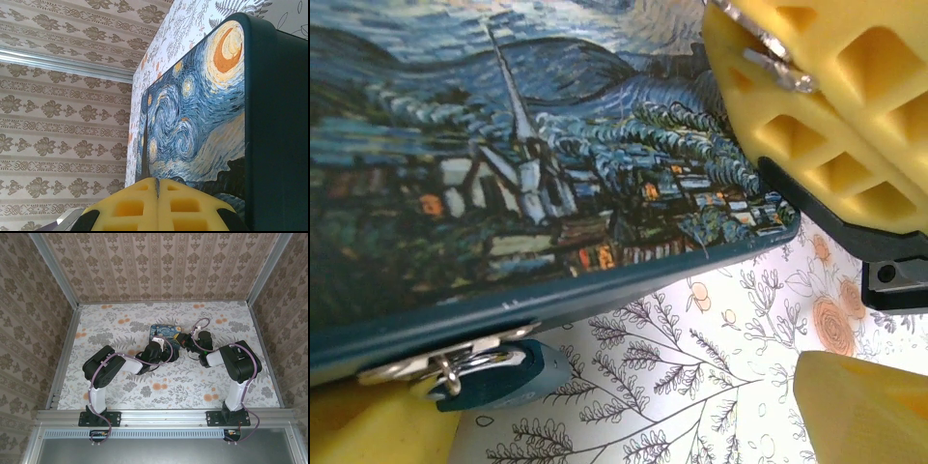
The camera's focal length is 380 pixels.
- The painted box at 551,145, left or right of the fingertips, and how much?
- Left by 0.013 m.
